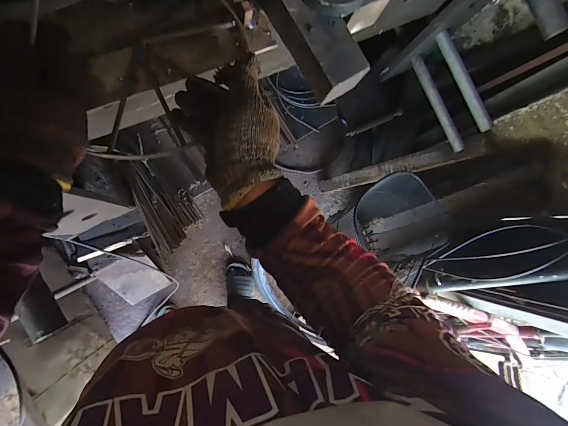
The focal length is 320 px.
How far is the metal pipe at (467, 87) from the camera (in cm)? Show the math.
Edges: (440, 32), (488, 130)
Real span ≈ 23.0 cm
Span in the image = √((488 - 440)² + (130 - 32)²) = 109 px
Distance = focal length · real span / span in the image = 320 · 23.0 / 109 = 67.5 cm
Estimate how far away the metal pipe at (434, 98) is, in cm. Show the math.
Edges: (414, 58), (461, 151)
Real span ≈ 25.3 cm
Span in the image = √((461 - 414)² + (151 - 58)²) = 104 px
Distance = focal length · real span / span in the image = 320 · 25.3 / 104 = 77.8 cm
